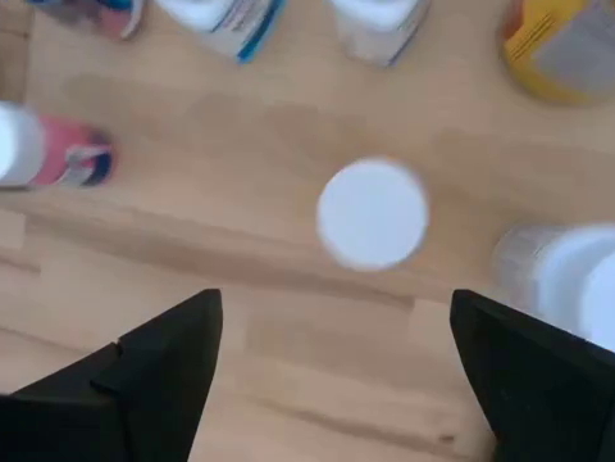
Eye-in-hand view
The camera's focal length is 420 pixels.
Q1. Depth estimate for point column 500, row 58, please. I need it in metres.
A1. 0.220 m

Q2. Relative to the camera, is point column 144, row 225 nearer than point column 400, row 137?
A2. Nope

Q3. What distance is point column 337, row 208 from the camera at (metres)?
A3. 0.175 m

Q4. Figure out the depth difference between point column 270, row 103 and the closer point column 572, row 424
I need it in metres.
A4. 0.177 m

Q5. Can you tell how far point column 155, row 430 is from the camera (metres)?
A5. 0.069 m

Q6. What's the straight distance from point column 155, row 430 over to point column 572, row 424 (metres)?
A6. 0.068 m

